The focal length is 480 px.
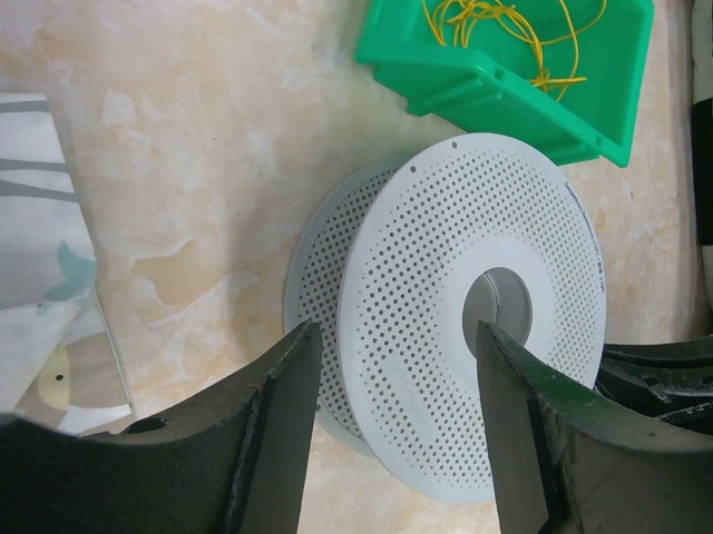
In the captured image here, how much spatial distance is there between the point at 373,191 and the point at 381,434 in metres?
0.142

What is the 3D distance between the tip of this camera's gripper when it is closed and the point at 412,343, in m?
0.083

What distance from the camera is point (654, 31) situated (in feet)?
1.497

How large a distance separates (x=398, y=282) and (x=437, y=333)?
3.5 centimetres

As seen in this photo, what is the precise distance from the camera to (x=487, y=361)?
0.406ft

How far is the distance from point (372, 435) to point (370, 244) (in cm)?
8.7

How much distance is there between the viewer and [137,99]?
9.09 inches

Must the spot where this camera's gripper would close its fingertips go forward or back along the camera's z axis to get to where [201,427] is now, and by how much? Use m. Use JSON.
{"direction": "back", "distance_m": 0.078}

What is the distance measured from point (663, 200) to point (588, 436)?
0.503 meters

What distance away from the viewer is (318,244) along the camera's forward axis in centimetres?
27.5

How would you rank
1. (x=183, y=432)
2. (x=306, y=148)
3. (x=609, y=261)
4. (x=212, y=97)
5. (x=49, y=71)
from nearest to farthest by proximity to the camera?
(x=183, y=432) < (x=49, y=71) < (x=212, y=97) < (x=306, y=148) < (x=609, y=261)

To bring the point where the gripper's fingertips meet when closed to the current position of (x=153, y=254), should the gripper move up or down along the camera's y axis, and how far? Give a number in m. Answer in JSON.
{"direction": "up", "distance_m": 0.025}

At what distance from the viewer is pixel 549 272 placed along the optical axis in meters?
0.278

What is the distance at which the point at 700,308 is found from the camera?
1.662 feet

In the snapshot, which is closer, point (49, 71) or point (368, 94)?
point (49, 71)

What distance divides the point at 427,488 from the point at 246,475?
18.1cm

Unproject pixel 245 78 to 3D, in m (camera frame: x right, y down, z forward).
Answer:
(-0.057, -0.098, 0.256)

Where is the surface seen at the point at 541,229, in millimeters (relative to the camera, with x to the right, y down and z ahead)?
(109, -22, 273)

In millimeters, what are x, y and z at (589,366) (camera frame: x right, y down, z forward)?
(151, 65, 299)

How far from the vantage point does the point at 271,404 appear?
0.302ft

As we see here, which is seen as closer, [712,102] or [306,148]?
[306,148]

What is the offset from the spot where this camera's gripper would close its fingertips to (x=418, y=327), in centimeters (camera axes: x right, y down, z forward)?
(1.7, 1.0, 8.2)

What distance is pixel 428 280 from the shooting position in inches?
9.15

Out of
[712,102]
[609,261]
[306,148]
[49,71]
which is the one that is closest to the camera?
[49,71]

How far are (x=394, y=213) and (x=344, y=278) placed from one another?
3.9 cm

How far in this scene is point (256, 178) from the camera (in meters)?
0.259

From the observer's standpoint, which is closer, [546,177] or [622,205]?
[546,177]
